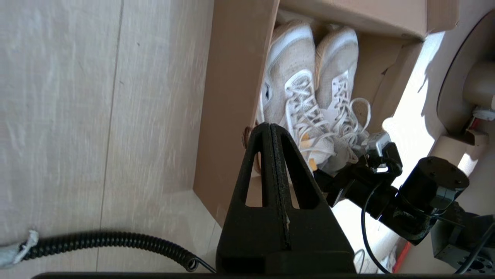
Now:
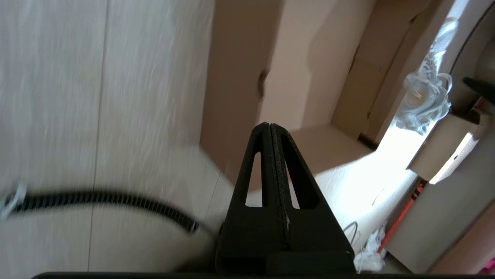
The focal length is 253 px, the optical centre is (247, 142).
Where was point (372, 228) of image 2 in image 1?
[382, 255]
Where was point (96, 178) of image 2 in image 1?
[103, 220]
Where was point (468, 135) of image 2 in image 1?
[466, 155]
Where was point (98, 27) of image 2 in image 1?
[106, 89]
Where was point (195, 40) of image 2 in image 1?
[190, 92]
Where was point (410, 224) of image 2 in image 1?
[420, 248]
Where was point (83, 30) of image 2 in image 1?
[93, 93]
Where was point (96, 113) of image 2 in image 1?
[103, 161]
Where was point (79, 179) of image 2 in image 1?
[86, 222]
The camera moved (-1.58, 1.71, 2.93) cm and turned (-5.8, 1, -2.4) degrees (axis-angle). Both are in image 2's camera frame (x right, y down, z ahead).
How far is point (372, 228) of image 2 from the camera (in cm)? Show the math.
Match in image 1: (382, 255)
Lens distortion: small
Without the rotation = (382, 255) rotated by (5.8, -1, 2.4) degrees = (367, 230)
Shift in x = 367 - 372 = -5 px, too small to triangulate
Depth ≈ 134.9 cm
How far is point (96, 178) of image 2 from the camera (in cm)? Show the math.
Match in image 1: (103, 220)
Lens distortion: small
Without the rotation = (103, 220) rotated by (5.8, -1, 2.4) degrees = (98, 187)
Shift in y = 187 - 178 = 9 px, too small to triangulate
Depth ≈ 32.4 cm
